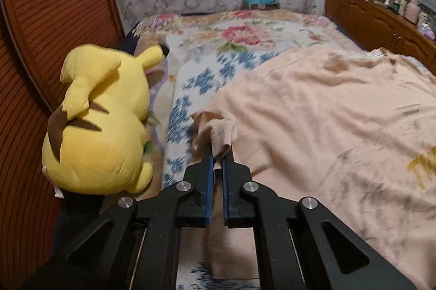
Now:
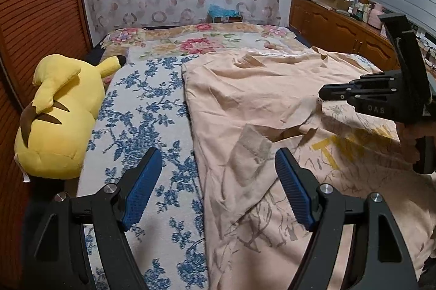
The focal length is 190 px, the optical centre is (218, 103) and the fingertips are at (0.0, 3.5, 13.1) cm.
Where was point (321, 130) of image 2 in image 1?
[408, 146]
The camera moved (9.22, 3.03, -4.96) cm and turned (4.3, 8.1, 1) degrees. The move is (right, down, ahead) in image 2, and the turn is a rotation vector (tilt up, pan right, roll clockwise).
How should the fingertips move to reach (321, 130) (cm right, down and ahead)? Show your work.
Same point in image 1: (408, 146)
Lens distortion: too large to triangulate
Estimated depth ≈ 21.7 cm
Right of the camera ≈ 13.2 cm
Down from the camera ≈ 3.4 cm
Offset = (right, down, depth) - fingertips = (13.2, 3.4, 21.7) - (0.0, 3.5, 13.1) = (13.2, -0.1, 8.6) cm
Between the fingers? no
